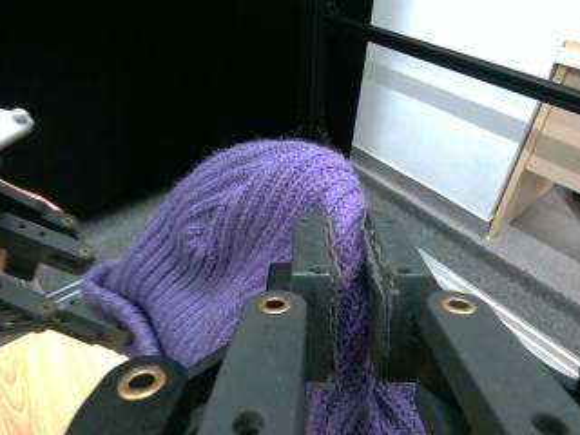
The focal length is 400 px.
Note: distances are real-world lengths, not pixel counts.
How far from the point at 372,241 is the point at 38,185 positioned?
5.244 ft

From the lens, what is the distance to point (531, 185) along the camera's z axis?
1477 mm

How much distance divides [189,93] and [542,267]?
1.488 m

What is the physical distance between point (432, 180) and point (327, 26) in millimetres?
731

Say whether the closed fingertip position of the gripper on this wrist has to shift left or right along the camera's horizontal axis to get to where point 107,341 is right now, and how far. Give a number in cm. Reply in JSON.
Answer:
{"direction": "left", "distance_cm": 11.3}

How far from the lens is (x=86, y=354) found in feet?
1.597

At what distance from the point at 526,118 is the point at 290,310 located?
4.547ft

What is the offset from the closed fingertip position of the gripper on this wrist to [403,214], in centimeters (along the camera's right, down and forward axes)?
(45.6, -1.7, 149.5)

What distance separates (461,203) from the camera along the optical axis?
152.8 centimetres

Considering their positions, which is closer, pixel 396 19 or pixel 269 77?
pixel 396 19

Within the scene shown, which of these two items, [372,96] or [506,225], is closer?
[506,225]

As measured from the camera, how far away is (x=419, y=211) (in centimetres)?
162.3

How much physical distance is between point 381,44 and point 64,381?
1128mm

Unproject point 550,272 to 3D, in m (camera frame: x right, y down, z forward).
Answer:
(0.928, 0.198, 1.348)

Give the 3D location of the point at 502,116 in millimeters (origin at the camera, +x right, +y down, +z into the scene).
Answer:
(699, -330, 1248)

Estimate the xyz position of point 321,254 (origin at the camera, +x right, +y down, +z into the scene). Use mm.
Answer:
(7, 8, 84)

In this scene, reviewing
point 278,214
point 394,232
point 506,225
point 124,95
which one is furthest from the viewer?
point 506,225

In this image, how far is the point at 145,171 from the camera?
5.479ft

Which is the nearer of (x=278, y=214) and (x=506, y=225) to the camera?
(x=278, y=214)

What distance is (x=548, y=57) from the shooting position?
3.559ft

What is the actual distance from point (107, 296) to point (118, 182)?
1535 millimetres

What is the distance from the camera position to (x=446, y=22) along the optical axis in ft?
4.217

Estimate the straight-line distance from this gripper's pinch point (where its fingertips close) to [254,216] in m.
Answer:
0.050

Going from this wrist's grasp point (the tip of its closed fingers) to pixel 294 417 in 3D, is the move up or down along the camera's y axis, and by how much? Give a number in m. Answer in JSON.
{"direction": "down", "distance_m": 0.018}

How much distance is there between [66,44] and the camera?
121.4 cm

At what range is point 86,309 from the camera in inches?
8.51

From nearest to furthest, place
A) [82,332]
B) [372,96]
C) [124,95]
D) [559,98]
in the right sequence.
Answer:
[82,332] < [559,98] < [124,95] < [372,96]
